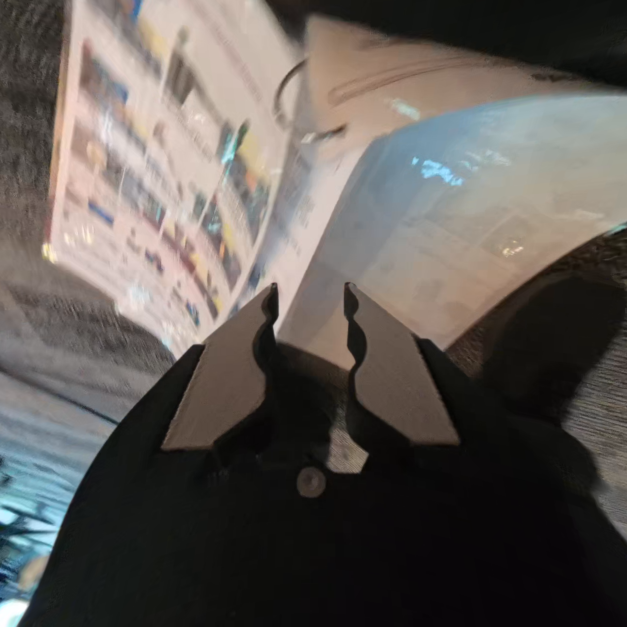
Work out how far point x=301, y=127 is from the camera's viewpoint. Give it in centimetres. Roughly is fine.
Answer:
about 16 cm
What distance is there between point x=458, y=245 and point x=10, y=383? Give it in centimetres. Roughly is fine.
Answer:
about 110 cm
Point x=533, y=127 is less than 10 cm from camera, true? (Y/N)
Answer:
N
